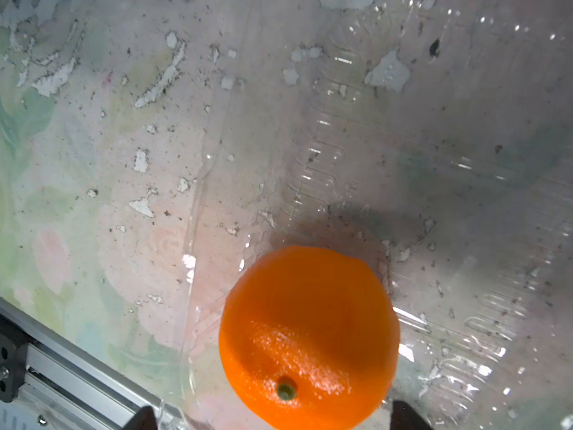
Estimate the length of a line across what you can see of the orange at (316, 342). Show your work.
Actual size ≈ 6.9 cm
Opposite edges: (220, 328), (397, 354)
Apparent size = √((397 − 220)² + (354 − 328)²) = 179 px
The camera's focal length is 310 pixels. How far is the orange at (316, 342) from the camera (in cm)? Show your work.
Depth = focal length × actual size / apparent size = 310 × 6.9 / 179 = 11.9 cm
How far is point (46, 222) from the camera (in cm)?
20.6
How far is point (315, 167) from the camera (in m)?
0.148
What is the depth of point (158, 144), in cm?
16.8
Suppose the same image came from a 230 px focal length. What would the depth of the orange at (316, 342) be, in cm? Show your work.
Depth = focal length × actual size / apparent size = 230 × 6.9 / 179 = 8.9 cm
